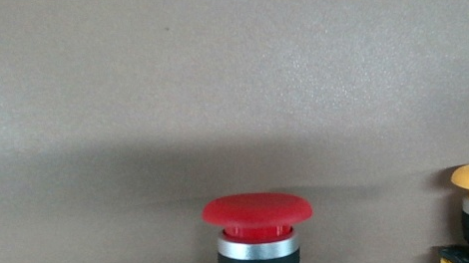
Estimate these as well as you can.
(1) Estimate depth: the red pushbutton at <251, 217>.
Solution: 12.5 cm, roughly.
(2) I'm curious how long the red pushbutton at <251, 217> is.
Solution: It measures roughly 3.5 cm.
